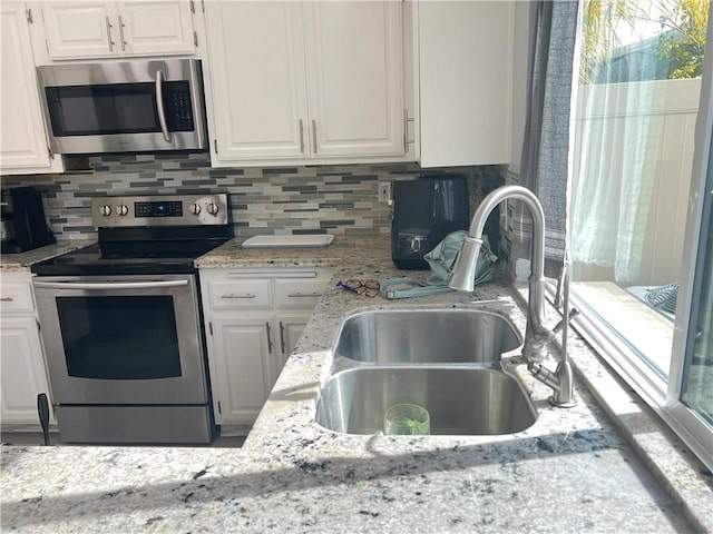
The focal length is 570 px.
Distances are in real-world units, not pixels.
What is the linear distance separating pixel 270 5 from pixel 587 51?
4.64 ft

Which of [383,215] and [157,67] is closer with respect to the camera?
[157,67]

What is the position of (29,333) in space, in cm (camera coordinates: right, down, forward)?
(-151, 31, 264)

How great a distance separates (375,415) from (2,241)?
219 cm

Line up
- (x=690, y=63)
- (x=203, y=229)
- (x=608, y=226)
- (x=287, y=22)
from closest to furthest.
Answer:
(x=690, y=63)
(x=608, y=226)
(x=287, y=22)
(x=203, y=229)

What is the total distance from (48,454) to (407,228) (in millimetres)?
1486

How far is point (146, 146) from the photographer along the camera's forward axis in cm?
255

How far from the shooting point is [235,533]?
2.49 ft

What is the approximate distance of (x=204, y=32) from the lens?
2471 mm

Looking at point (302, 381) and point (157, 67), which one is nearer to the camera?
point (302, 381)

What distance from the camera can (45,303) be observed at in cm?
252

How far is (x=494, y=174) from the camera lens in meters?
2.34

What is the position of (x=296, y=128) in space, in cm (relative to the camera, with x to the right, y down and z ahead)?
(-27, -62, 255)

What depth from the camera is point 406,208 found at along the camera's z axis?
219 cm

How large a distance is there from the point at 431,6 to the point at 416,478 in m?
1.64

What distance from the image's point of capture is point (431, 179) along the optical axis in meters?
2.16

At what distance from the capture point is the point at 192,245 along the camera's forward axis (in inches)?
112

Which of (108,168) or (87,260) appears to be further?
(108,168)

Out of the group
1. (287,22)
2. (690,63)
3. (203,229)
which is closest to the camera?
(690,63)

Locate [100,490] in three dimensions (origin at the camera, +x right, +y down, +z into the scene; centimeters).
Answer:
(-39, 34, 87)

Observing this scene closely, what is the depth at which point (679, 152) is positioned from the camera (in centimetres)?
118

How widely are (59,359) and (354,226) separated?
5.00 feet

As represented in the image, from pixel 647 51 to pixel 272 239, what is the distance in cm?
189
